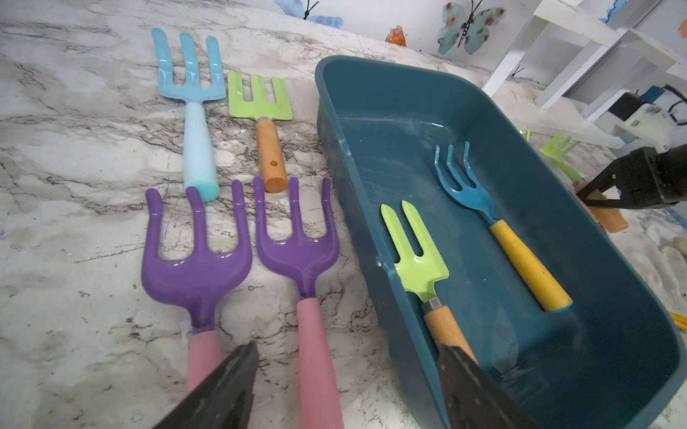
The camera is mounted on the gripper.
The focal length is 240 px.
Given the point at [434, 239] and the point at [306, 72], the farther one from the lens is the point at [306, 72].
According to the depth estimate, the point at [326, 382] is 15.0 cm from the camera.
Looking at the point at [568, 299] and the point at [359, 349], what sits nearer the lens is the point at [359, 349].
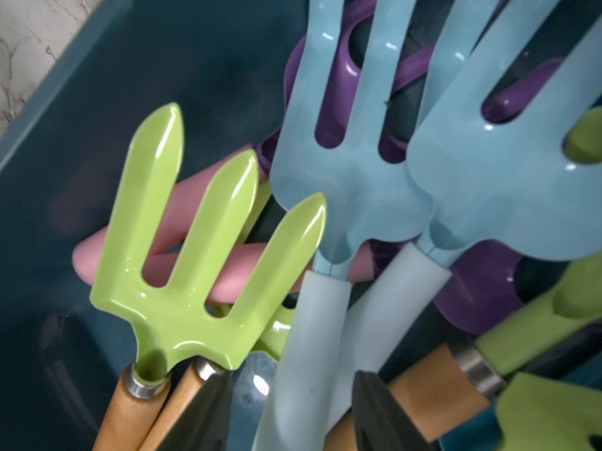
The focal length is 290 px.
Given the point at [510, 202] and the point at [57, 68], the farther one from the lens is the point at [510, 202].
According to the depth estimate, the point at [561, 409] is 9.5 cm from the camera.
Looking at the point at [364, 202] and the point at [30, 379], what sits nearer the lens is the point at [364, 202].
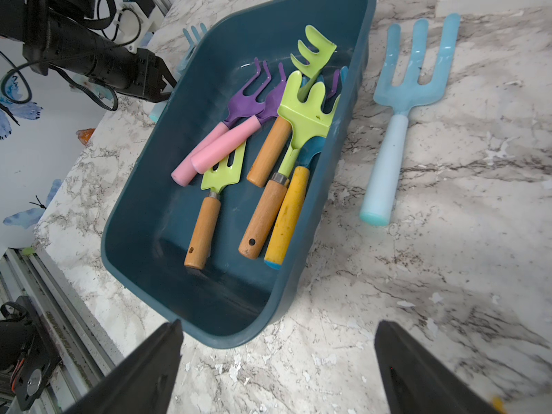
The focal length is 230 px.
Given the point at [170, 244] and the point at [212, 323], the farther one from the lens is the point at [170, 244].
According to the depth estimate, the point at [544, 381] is 14.4 cm from the camera.
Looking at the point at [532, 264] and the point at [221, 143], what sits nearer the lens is the point at [532, 264].
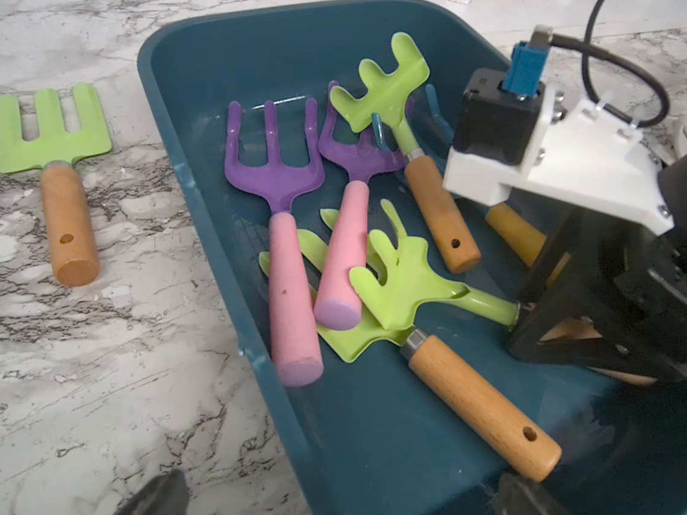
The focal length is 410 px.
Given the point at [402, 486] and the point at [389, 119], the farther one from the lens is the point at [389, 119].
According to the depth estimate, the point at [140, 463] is 19.0 cm from the camera.
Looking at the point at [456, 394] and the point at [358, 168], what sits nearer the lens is the point at [456, 394].
